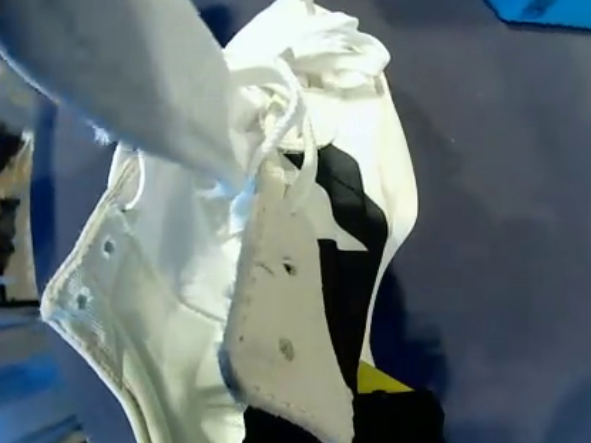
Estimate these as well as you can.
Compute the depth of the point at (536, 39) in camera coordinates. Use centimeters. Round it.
22
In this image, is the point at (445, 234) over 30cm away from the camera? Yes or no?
no
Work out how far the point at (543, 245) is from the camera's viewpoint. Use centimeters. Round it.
19
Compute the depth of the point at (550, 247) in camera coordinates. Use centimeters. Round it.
19
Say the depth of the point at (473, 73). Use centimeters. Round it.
22
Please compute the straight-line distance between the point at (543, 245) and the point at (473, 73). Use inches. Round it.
7
